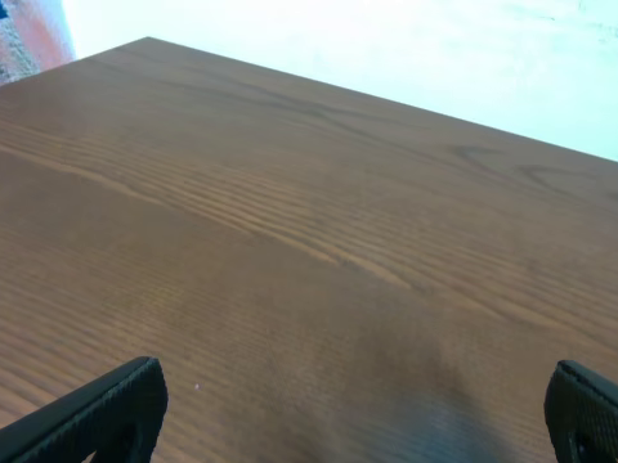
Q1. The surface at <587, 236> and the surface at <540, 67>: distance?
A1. Estimated: 260 millimeters.

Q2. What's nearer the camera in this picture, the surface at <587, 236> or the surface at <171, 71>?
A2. The surface at <587, 236> is closer to the camera.

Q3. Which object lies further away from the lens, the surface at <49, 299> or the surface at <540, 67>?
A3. The surface at <540, 67>, by depth.

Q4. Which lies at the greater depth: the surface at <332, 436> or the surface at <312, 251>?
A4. That would be the surface at <312, 251>.

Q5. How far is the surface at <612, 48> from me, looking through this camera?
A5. Roughly 480 millimeters.

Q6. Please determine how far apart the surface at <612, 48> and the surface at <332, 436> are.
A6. My estimate is 559 millimeters.

